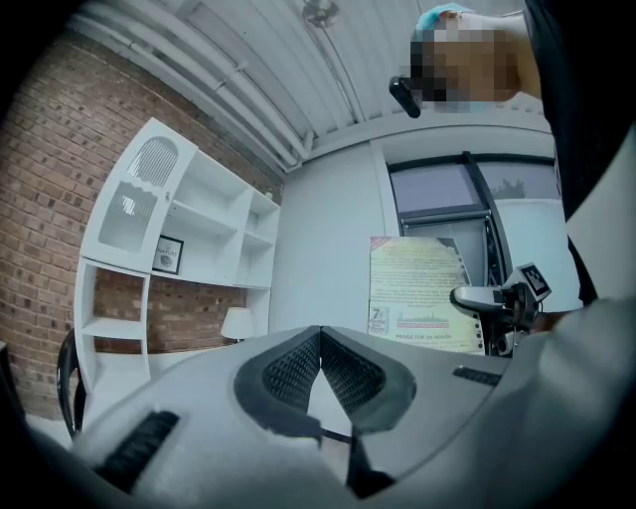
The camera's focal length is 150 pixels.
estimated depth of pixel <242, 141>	116 centimeters
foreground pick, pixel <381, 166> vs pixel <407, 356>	Pixel <407, 356>
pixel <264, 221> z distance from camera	117 centimeters
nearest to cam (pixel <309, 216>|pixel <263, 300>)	Pixel <263, 300>
